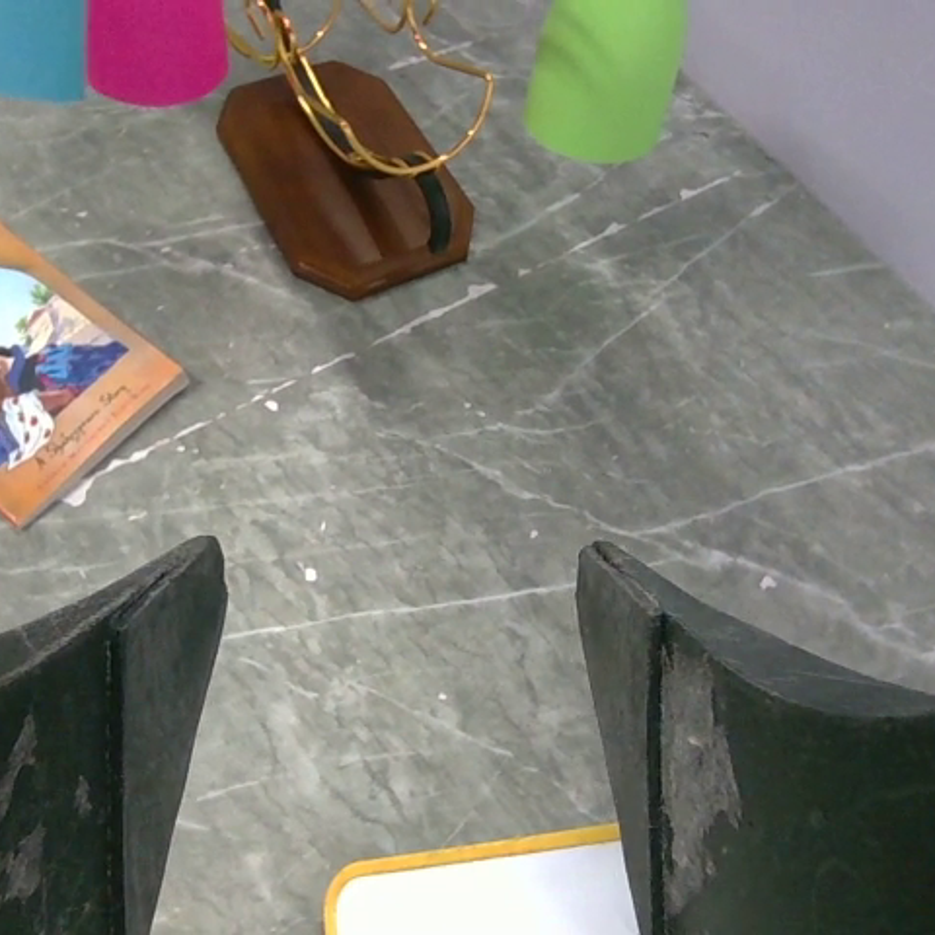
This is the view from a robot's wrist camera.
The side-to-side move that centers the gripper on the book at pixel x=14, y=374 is 249 millimeters left.
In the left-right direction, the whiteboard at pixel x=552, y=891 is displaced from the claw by 50 millimeters right.
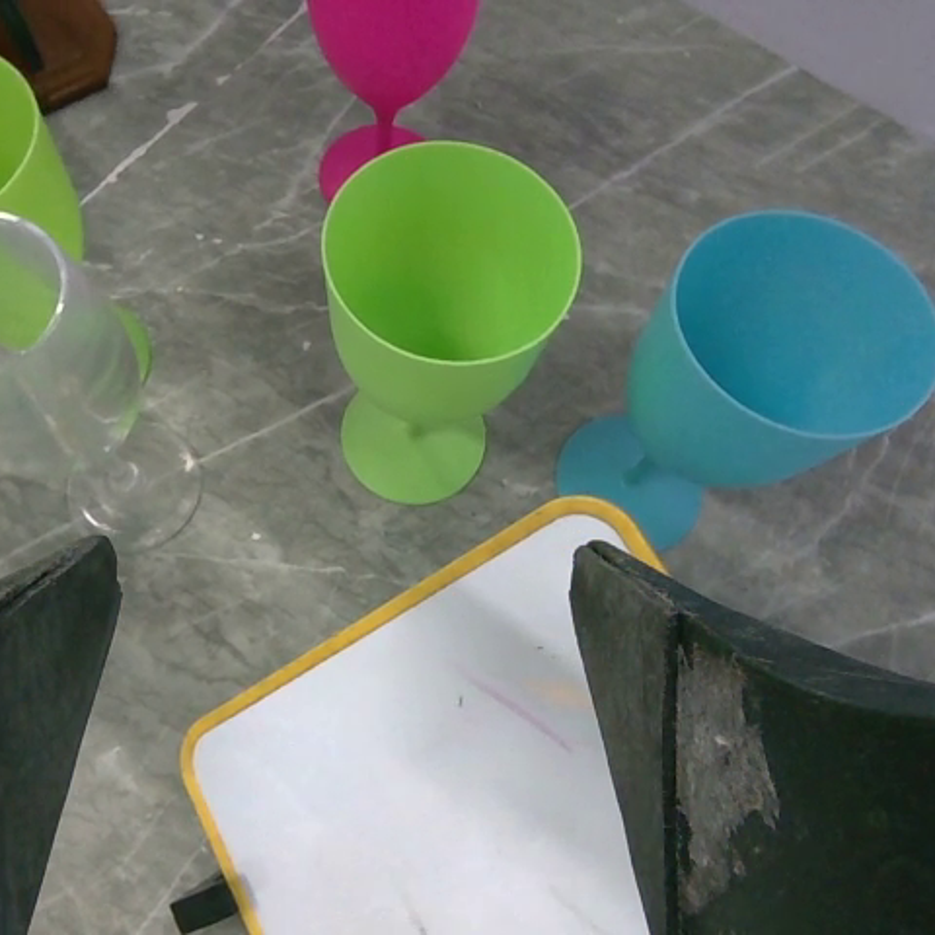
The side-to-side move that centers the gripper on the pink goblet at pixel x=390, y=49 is 10 millimeters right.
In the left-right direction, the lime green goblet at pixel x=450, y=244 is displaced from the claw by 32 millimeters right.
